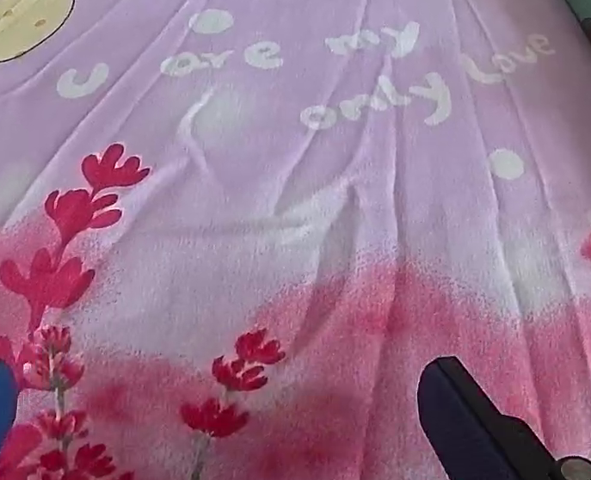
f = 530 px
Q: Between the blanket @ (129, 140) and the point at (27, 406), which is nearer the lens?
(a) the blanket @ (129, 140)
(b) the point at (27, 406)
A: (b)
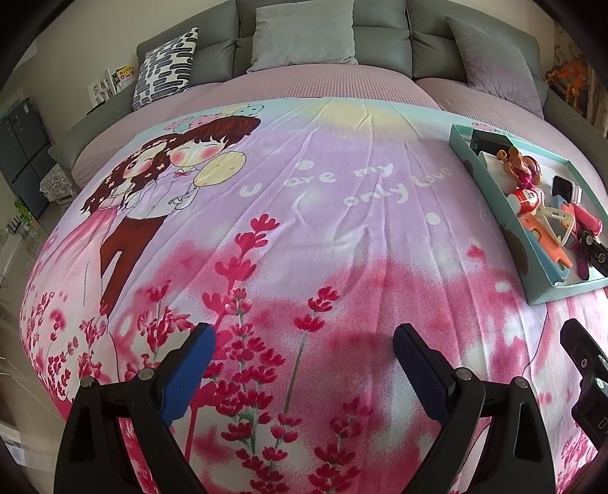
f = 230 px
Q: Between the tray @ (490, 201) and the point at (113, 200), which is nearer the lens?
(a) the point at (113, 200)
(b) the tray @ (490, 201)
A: (b)
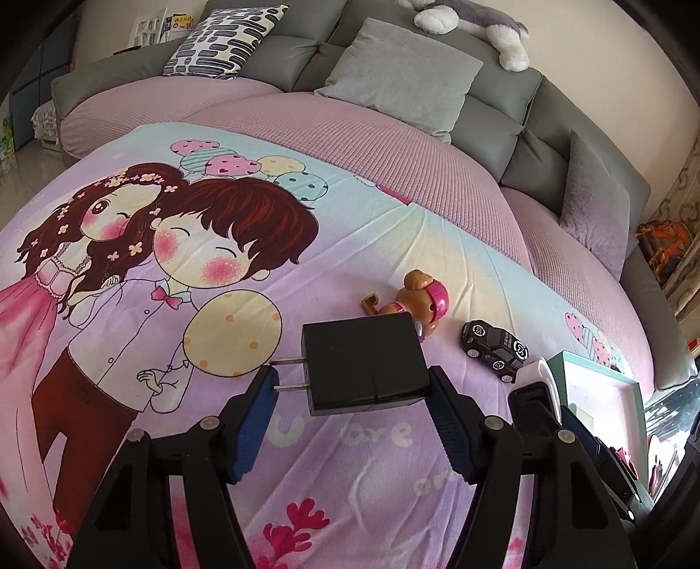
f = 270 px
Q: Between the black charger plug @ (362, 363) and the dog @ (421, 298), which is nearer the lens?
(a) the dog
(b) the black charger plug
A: (b)
